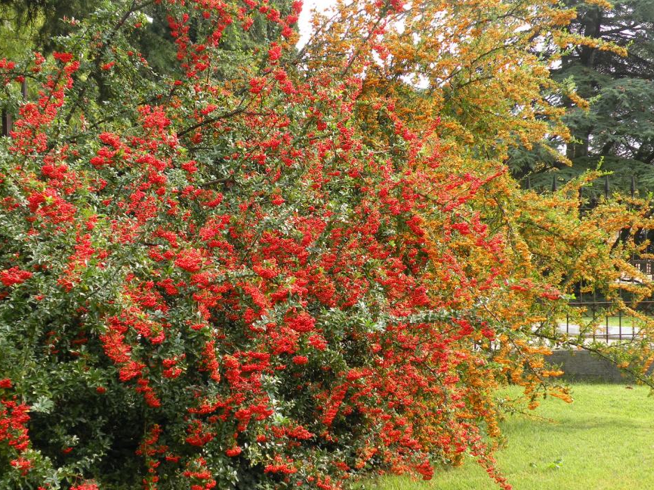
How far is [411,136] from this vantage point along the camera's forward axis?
545 centimetres

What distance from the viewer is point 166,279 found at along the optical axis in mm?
3436

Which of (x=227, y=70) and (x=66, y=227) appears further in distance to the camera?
(x=227, y=70)

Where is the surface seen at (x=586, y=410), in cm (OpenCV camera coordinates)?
(274, 175, 746)

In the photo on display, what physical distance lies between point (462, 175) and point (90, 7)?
6.08m

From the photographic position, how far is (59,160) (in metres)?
3.85

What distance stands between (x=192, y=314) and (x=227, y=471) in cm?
102

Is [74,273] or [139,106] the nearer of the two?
[74,273]

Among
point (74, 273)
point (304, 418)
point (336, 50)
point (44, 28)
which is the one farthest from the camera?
point (44, 28)

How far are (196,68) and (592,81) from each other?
16.3 meters

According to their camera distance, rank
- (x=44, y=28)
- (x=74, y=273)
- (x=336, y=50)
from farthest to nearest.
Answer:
(x=44, y=28), (x=336, y=50), (x=74, y=273)

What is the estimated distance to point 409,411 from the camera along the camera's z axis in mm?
4642

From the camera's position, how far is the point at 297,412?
450cm

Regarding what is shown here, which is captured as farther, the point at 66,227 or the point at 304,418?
the point at 304,418

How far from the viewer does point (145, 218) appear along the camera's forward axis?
366cm

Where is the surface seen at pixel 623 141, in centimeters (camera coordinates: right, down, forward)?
(798, -278, 1903)

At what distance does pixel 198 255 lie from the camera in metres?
3.32

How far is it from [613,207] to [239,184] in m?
4.28

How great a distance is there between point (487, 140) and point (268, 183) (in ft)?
12.8

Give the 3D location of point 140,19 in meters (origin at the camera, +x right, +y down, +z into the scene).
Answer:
(-1.27, -1.54, 4.78)

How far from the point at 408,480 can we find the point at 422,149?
2.47 meters

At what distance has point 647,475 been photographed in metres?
5.11

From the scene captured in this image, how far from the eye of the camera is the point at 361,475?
5.10 meters
